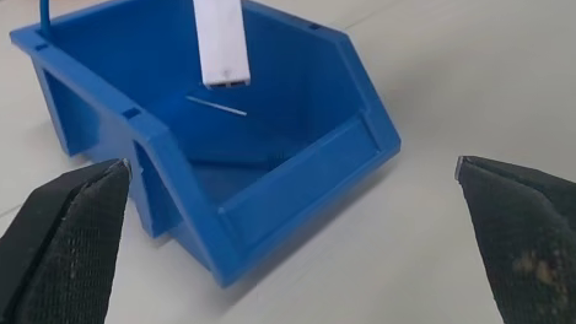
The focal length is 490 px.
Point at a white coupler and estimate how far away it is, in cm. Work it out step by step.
Location: (219, 37)
Edges: (198, 38), (244, 32)
Size in pixels = sqrt((244 - 198)**2 + (38 - 32)**2) = 46 px
True size ~ 1.7 cm
Distance = focal length * true size / size in pixels = 490 * 1.7 / 46 = 18.1 cm
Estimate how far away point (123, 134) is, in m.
0.198
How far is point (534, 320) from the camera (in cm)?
7.5
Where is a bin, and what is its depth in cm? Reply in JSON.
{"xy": [294, 161], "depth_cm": 21.1}
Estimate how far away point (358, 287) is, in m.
0.211
